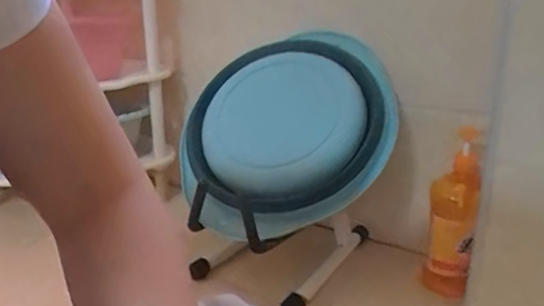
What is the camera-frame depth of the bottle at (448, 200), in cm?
82.9
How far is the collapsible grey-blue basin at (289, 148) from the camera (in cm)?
82.4
